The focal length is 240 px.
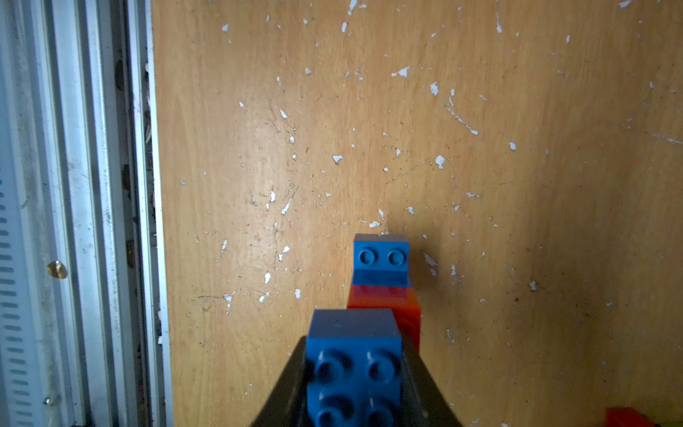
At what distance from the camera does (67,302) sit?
22.6 cm

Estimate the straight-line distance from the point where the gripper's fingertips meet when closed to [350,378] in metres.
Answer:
0.021

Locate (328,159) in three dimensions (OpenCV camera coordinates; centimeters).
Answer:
(-1.4, -3.8, 18.9)

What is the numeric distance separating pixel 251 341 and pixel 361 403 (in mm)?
179

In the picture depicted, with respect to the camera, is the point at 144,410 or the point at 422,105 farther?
the point at 144,410

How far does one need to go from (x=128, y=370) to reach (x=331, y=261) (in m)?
0.237

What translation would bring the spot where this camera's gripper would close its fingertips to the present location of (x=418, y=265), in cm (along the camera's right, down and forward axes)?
(5.8, -1.0, 9.8)

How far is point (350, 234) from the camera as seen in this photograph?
19.6 centimetres

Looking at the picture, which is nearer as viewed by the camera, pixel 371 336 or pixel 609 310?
pixel 371 336

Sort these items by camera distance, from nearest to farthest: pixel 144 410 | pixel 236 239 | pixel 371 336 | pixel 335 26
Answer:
pixel 371 336, pixel 335 26, pixel 236 239, pixel 144 410

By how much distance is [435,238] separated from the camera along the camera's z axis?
0.189m

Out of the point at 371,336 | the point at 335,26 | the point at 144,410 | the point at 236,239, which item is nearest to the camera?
the point at 371,336

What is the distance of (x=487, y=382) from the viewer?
20.0 centimetres

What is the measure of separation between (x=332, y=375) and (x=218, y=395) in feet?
0.745

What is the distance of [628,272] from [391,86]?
0.219 metres

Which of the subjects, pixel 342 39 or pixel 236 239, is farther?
pixel 236 239

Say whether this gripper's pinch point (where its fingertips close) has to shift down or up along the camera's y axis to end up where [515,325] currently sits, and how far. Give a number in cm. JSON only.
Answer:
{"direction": "down", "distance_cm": 3.5}

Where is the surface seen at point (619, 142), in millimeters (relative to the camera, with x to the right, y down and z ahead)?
(192, -45, 168)

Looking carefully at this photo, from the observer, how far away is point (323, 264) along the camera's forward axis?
201 mm

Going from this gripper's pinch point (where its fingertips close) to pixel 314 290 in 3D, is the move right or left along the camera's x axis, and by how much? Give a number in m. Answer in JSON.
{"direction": "left", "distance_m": 0.027}

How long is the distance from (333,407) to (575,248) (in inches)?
8.23

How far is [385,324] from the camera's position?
8.3 cm

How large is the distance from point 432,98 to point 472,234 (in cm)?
10.1

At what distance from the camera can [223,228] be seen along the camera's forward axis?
20.6cm

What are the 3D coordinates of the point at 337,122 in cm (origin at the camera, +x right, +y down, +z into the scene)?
(-0.6, -6.4, 18.5)

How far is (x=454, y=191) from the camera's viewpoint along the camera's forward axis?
0.183 metres

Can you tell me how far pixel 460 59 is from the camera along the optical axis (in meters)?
0.171
